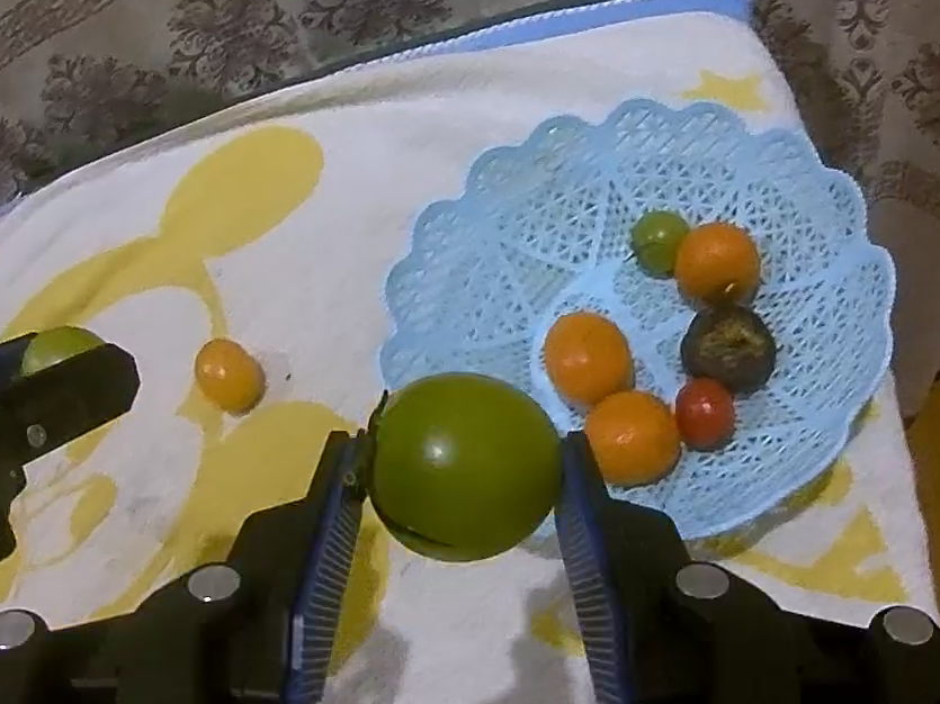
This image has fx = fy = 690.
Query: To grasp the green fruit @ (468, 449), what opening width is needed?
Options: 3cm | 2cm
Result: 3cm
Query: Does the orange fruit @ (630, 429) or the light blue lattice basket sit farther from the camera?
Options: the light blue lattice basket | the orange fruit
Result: the light blue lattice basket
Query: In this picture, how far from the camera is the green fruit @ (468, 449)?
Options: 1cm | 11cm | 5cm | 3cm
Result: 11cm
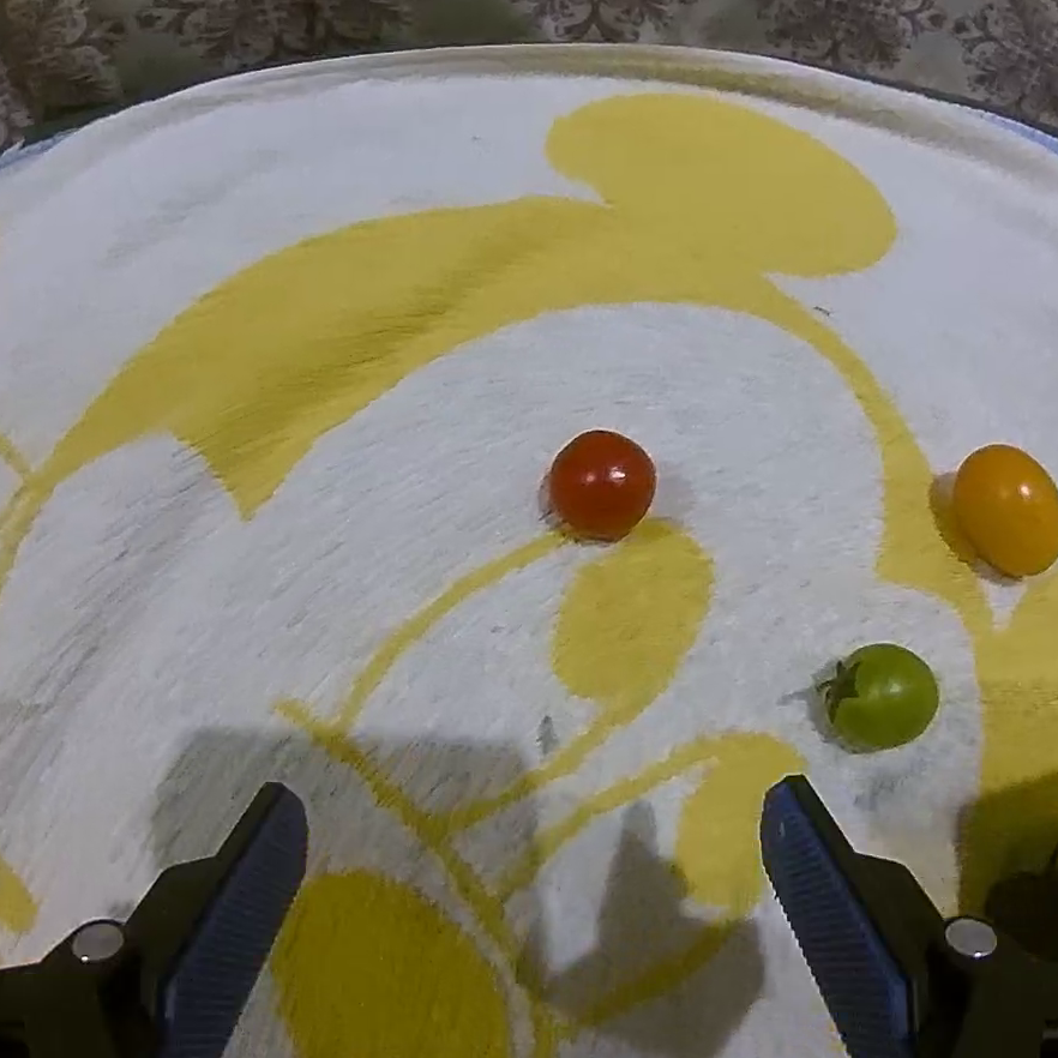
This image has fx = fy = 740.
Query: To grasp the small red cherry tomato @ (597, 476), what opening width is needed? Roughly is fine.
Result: 3cm
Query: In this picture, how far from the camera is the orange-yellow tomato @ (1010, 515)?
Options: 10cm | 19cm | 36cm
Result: 19cm
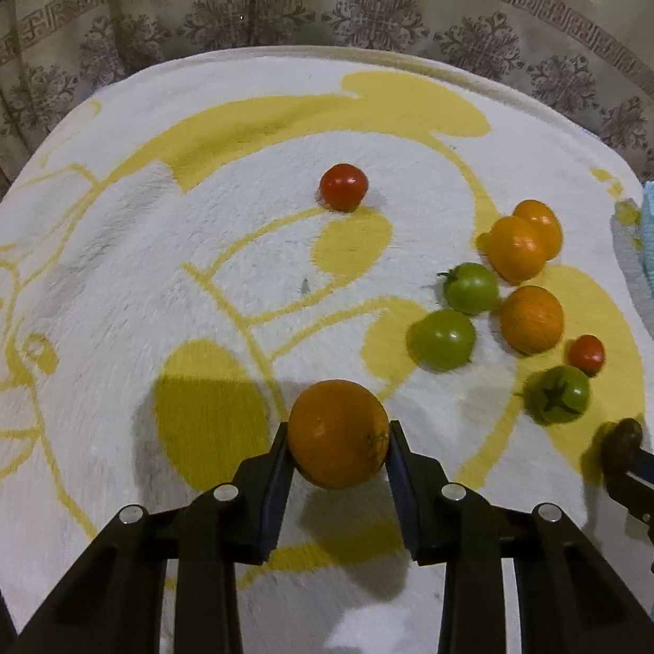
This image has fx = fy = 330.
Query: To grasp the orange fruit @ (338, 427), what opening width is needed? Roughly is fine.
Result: 3cm
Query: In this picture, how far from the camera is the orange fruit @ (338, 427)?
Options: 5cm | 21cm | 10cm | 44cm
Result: 10cm
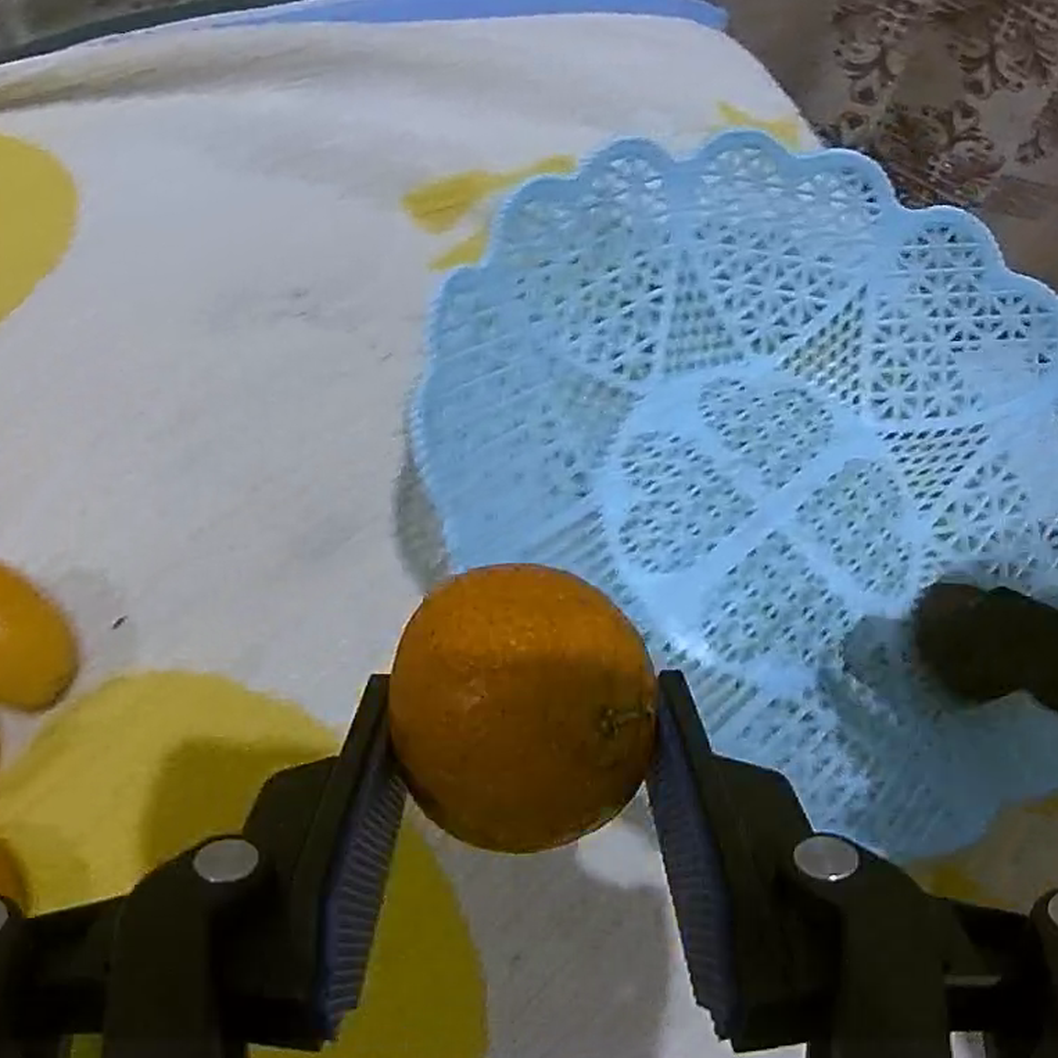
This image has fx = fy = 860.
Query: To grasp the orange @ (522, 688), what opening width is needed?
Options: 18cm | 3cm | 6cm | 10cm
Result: 3cm
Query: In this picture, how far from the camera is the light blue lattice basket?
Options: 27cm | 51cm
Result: 27cm
